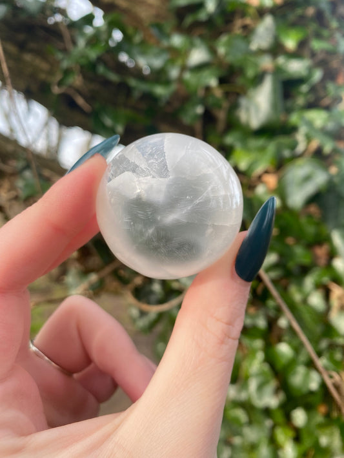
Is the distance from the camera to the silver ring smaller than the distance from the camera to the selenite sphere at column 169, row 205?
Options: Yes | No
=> No
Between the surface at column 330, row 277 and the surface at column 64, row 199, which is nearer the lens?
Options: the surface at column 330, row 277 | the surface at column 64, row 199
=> the surface at column 64, row 199
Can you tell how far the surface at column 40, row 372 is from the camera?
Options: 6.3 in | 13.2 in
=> 6.3 in
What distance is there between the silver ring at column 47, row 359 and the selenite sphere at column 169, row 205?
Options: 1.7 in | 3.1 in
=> 3.1 in
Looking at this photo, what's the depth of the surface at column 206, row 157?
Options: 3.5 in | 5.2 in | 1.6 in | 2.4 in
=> 5.2 in
